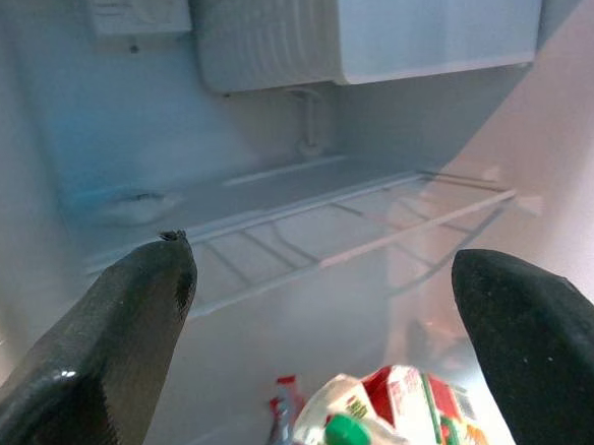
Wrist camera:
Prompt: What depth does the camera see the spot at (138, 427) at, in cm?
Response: around 7.0 cm

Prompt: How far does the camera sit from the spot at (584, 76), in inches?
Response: around 11.2 in

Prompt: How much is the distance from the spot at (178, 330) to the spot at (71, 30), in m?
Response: around 0.385 m

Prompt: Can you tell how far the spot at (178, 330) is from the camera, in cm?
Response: around 9.1 cm

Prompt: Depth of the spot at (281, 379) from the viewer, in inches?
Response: around 13.0 in

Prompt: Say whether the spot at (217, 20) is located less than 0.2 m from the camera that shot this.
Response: no

